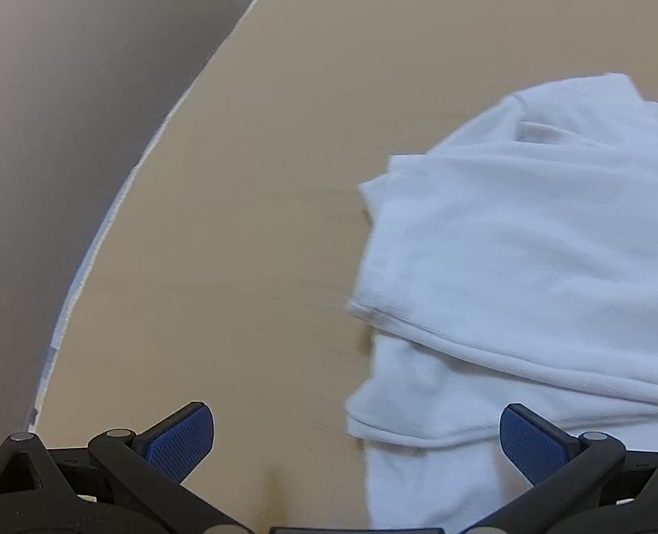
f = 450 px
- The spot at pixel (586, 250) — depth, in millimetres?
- 200 millimetres.
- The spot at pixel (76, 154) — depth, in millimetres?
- 1249 millimetres.
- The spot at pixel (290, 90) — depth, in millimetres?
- 415 millimetres.
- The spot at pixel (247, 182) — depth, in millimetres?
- 364 millimetres.
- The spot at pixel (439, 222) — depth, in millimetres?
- 241 millimetres.
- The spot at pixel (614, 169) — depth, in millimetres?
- 212 millimetres.
